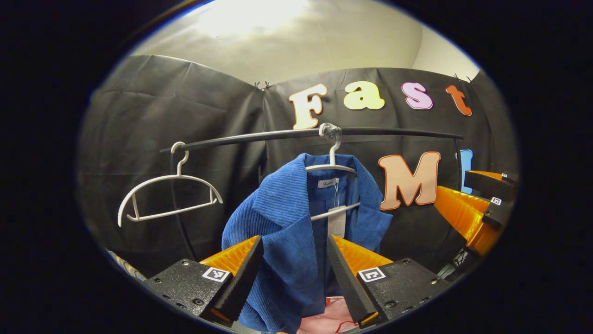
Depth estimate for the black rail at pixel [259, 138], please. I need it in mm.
Around 260 mm

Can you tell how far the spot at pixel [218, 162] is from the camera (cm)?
Around 63.3 cm

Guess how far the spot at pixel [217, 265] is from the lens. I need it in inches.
Around 2.8 in

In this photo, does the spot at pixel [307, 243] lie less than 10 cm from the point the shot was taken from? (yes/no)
No

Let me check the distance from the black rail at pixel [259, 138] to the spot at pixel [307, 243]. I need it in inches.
Around 8.3 in

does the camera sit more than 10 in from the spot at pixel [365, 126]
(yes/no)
Yes

